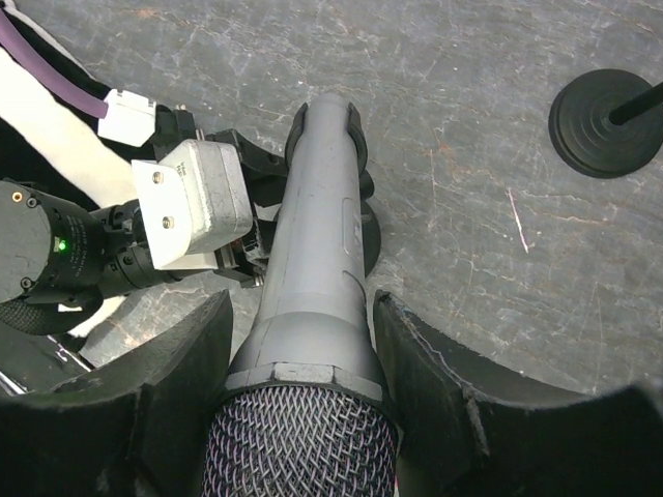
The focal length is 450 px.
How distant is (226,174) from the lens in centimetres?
18.7

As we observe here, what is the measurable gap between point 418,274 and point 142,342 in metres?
0.293

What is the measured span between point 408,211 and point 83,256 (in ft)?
1.060

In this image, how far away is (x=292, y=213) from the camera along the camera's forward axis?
183mm

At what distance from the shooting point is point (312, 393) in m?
0.097

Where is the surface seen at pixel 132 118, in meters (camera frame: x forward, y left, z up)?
(0.178, 0.081, 0.053)

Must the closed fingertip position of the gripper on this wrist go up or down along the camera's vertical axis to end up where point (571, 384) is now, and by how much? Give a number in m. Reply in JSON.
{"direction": "down", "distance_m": 0.118}

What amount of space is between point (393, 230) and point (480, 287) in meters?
0.105

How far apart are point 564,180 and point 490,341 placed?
0.182 metres

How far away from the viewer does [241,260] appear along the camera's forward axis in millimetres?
248

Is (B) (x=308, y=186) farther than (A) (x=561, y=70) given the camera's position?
No

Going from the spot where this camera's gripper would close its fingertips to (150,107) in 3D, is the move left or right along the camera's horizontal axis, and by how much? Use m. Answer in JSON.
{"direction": "left", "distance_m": 0.066}

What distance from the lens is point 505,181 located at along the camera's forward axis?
470 millimetres

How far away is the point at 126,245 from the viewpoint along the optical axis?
25.4 centimetres

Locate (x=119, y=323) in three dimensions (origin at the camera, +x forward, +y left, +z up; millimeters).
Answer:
(455, 221, -78)

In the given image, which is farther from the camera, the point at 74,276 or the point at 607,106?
the point at 607,106

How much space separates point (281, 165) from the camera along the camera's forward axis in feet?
0.925

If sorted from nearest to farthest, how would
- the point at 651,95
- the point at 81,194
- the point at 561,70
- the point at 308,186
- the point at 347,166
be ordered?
the point at 308,186
the point at 347,166
the point at 651,95
the point at 81,194
the point at 561,70

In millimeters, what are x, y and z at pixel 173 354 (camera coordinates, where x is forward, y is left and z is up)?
(89, 32, -21)

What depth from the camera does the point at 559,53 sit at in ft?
1.579

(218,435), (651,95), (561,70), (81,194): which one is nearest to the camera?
(218,435)

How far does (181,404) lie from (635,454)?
0.069 metres

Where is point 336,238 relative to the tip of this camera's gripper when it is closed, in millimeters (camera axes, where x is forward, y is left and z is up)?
(16, -11, 21)

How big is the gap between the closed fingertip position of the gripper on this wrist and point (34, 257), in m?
0.130

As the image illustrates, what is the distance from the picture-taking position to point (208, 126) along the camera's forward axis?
47.3 cm

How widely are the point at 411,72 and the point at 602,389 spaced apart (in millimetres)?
375

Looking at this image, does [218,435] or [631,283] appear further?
[631,283]
